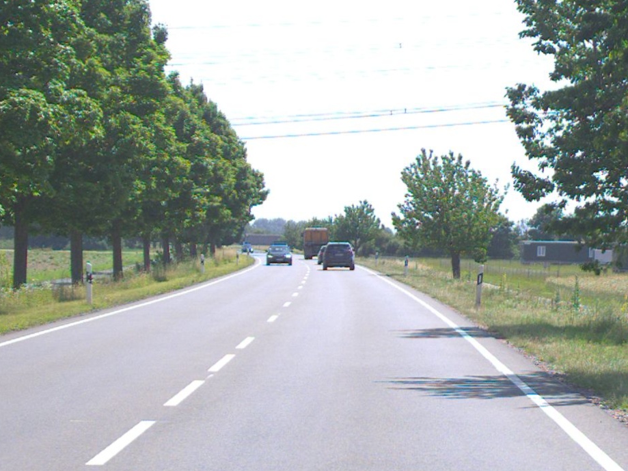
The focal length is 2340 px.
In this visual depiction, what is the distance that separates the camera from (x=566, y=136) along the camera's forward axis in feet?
146

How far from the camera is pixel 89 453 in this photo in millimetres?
16828

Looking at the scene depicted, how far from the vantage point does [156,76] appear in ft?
213

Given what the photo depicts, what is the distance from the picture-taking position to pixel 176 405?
21.7 m

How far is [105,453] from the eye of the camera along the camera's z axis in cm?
1680

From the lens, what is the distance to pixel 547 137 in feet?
144

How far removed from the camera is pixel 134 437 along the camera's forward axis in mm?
18013

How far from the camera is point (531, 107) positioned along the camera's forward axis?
144 feet

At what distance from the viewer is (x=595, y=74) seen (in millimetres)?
40593
